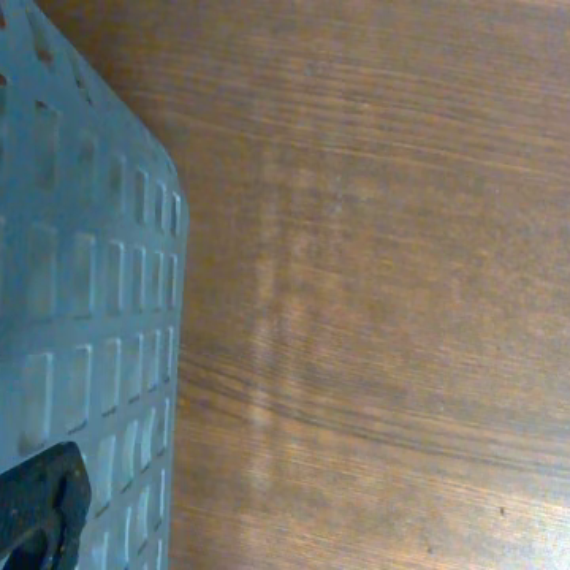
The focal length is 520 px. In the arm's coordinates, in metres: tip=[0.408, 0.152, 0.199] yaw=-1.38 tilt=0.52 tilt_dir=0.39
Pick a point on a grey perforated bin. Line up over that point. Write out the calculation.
Grey perforated bin: pixel (13, 208)
Where the gripper would land: (379, 362)
Error right in the image ~ -0.087 m
Error up in the image ~ 0.054 m
Image right, in the arm's axes = (cos(yaw), sin(yaw)) = (cos(-1.38), sin(-1.38)) = (0.190, -0.982)
Image up, in the arm's axes = (-sin(yaw), cos(yaw)) = (0.982, 0.190)
Move = error right * image right + error up * image up = -0.087 * (0.190, -0.982) + 0.054 * (0.982, 0.190) = (0.036, 0.096) m
Target = tip + move = (0.408, 0.152) + (0.036, 0.096) = (0.444, 0.248) m
Distance to move = sqrt(0.036**2 + 0.096**2) = 0.103 m
Lined up to begin with (within 0.02 m)? 0.103 >= 0.02, so no
